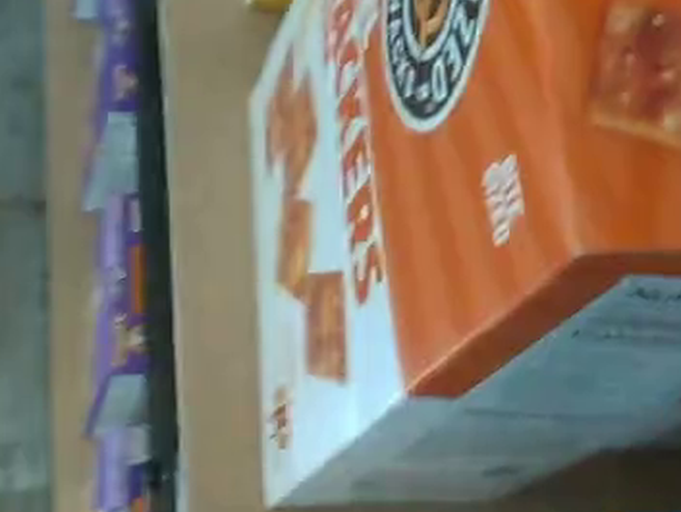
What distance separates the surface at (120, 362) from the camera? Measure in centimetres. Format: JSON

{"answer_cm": 81.4}

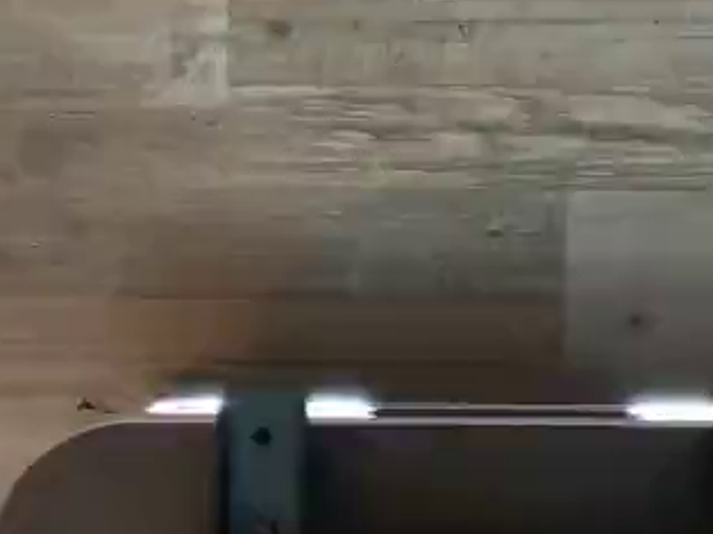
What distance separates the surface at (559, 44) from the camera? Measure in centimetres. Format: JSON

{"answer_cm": 97.5}

